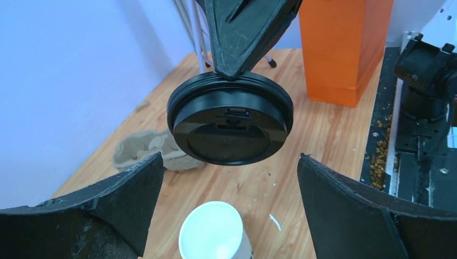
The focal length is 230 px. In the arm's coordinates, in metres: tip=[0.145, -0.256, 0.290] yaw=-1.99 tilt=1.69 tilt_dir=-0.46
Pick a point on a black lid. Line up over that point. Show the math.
Black lid: pixel (230, 121)
Where the gripper would land: below the image
Error right in the image ≈ 0.006 m
Error up in the image ≈ 0.015 m
Image right, in the arm's axes = (cos(yaw), sin(yaw)) = (cos(-1.99), sin(-1.99)) = (-0.407, -0.913)
Image up, in the arm's axes = (-sin(yaw), cos(yaw)) = (0.913, -0.407)
Move = error right × image right + error up × image up = 0.006 × (-0.407, -0.913) + 0.015 × (0.913, -0.407) = (0.011, -0.012) m
Target = tip + move = (0.145, -0.256) + (0.011, -0.012) = (0.156, -0.268) m
Distance to move = √(0.011² + (-0.012)²) = 0.016 m
Lined up to begin with (within 0.02 m)? 0.016 < 0.02, so yes
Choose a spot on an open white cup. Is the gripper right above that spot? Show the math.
Open white cup: pixel (212, 237)
Where the gripper would land: below the image
Error right in the image ≈ -0.113 m
Error up in the image ≈ 0.054 m
Image right, in the arm's axes = (cos(yaw), sin(yaw)) = (cos(-1.99), sin(-1.99)) = (-0.407, -0.913)
Image up, in the arm's axes = (-sin(yaw), cos(yaw)) = (0.913, -0.407)
Move = error right × image right + error up × image up = -0.113 × (-0.407, -0.913) + 0.054 × (0.913, -0.407) = (0.095, 0.081) m
Target = tip + move = (0.145, -0.256) + (0.095, 0.081) = (0.240, -0.175) m
Distance to move = √(0.095² + 0.081²) = 0.125 m
Lined up (within 0.02 m)? 0.125 ≥ 0.02, so no
